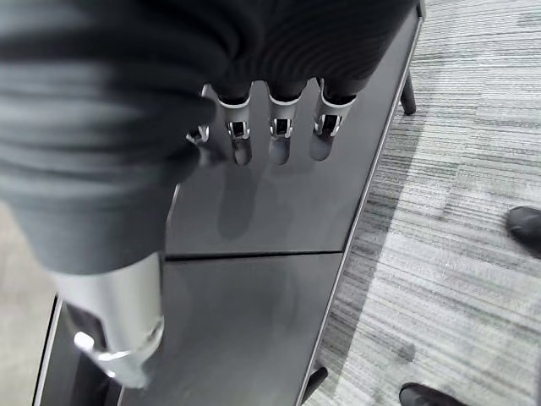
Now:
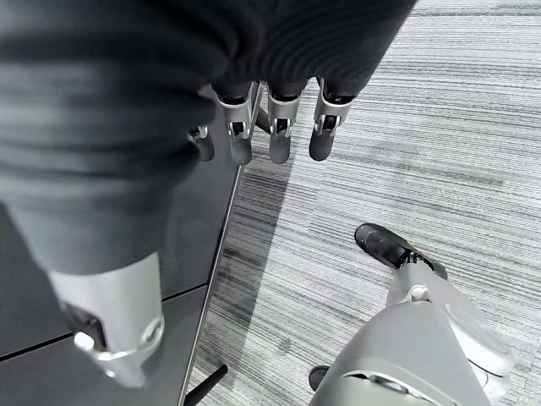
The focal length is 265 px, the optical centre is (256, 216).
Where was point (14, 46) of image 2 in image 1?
on the gripper
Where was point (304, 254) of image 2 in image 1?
[437, 241]
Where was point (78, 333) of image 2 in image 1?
on the gripper
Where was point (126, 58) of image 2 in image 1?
on the gripper
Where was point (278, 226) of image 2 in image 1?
[399, 208]
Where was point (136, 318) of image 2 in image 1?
on the gripper
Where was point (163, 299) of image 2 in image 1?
[309, 254]
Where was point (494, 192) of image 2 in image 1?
out of view
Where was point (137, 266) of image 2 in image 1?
on the gripper
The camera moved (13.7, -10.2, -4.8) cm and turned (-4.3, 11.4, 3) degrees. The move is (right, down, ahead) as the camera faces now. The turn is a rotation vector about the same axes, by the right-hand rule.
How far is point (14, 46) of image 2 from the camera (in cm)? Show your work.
Same point in image 1: it moves with the camera, so can't triangulate
Depth ≈ 3.7 cm
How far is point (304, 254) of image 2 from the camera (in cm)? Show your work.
Same point in image 1: (437, 241)
Lens distortion: small
Corrected for the turn = (437, 241) rotated by (4.3, -11.4, -3) degrees = (368, 212)
Disparity in x = 368 - 304 = 64 px
Pixels from centre = 368 - 256 = 112 px
Depth = (focal length × move right - pixels from centre × move ahead) / disparity = (265 × 13.7 - 112 × (-4.8)) / 64 = (3630.5 - (-537.6)) / 64 = 4168.1 / 64 = 65.1 cm
